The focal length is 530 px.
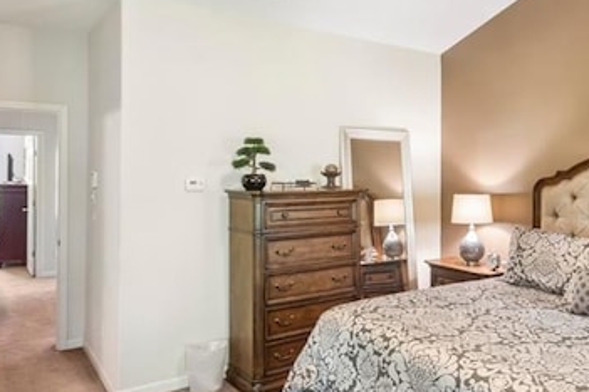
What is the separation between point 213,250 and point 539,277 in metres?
2.22

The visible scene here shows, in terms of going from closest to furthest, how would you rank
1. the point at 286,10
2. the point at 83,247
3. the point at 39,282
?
the point at 286,10 → the point at 83,247 → the point at 39,282

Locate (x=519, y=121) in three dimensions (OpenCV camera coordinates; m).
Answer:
(1.78, -0.59, 4.08)

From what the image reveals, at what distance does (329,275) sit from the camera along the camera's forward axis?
3804mm

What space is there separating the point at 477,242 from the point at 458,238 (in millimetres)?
496

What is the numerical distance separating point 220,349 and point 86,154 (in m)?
2.08

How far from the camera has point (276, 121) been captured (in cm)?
410

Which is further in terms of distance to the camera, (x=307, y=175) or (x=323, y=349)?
(x=307, y=175)

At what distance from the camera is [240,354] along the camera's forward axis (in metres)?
3.69

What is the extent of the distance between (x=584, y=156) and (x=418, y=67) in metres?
1.78

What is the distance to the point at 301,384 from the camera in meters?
2.65

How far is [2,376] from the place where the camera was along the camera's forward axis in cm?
412

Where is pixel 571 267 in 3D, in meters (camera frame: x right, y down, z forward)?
(1.68, 0.43, 3.01)

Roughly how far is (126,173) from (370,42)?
2.28 meters

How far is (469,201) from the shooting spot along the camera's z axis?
4.12m

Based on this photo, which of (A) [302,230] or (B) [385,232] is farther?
(B) [385,232]

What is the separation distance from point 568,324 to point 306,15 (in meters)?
2.88

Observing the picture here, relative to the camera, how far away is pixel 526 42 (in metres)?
4.05

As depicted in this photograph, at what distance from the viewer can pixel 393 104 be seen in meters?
4.68

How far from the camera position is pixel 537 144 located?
155 inches

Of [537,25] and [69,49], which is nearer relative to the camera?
[537,25]

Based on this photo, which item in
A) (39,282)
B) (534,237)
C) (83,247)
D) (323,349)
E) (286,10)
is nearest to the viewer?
(323,349)

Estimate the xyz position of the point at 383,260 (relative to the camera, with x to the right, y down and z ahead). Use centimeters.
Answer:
(74, 53, 427)
